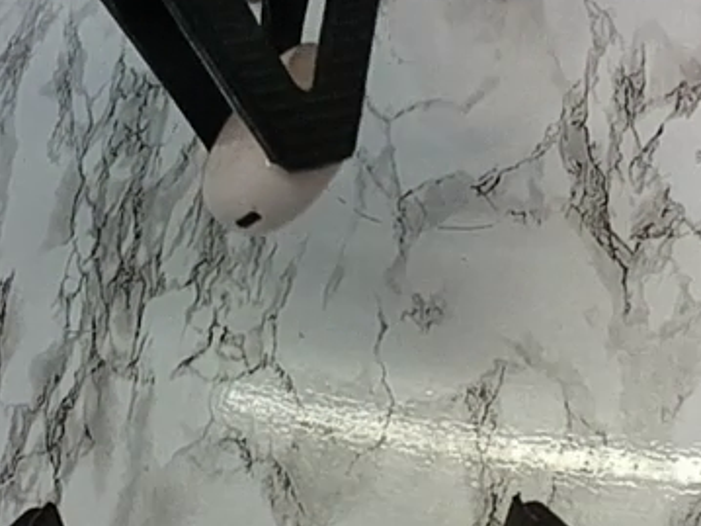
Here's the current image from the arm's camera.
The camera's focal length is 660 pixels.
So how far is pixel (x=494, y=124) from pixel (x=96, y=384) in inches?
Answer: 8.8
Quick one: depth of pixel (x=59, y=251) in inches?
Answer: 13.3
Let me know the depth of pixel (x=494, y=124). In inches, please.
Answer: 11.2
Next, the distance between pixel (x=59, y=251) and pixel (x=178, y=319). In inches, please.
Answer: 3.7
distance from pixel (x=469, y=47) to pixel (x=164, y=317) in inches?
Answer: 7.6
